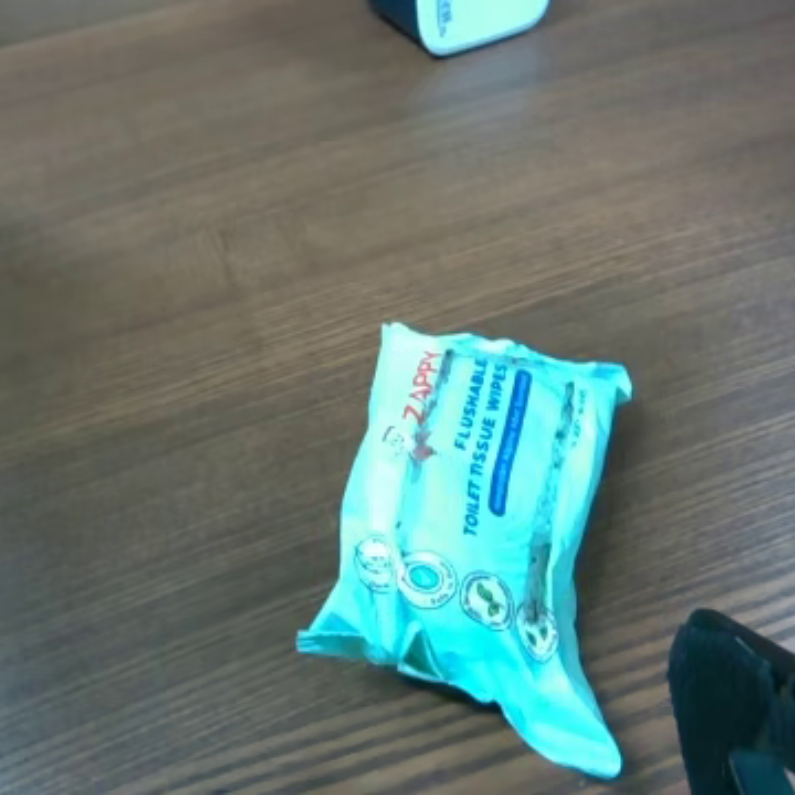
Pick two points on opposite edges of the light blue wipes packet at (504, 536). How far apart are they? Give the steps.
Real span ≈ 9.4 cm
Opposite edges: (462, 690), (554, 357)
Span in pixels = √((554 − 462)² + (690 − 357)²) = 345 px
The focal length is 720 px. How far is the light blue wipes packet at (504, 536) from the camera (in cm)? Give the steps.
Depth = focal length × real span / span in pixels = 720 × 9.4 / 345 = 19.6 cm
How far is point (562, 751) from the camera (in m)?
0.175
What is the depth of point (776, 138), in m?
0.331
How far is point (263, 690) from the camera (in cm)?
19.5
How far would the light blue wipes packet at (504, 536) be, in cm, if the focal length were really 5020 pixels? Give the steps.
Depth = focal length × real span / span in pixels = 5020 × 9.4 / 345 = 136.8 cm
